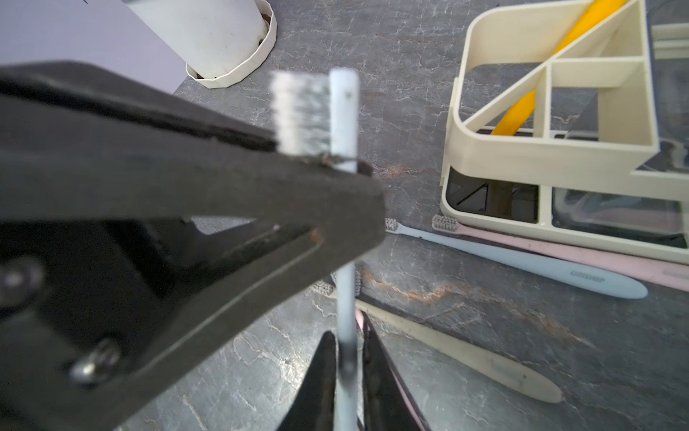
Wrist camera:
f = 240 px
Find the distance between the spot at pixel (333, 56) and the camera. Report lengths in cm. The z-distance from the camera to the spot at pixel (333, 56) is 32.8 centimetres.
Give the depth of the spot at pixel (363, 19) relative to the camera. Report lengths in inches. The estimated depth of the spot at pixel (363, 19) from the camera is 13.2 inches.
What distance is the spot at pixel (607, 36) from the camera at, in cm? The spot at pixel (607, 36) sits 11.3 centimetres from the camera.
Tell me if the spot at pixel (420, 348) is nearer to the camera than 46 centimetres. yes
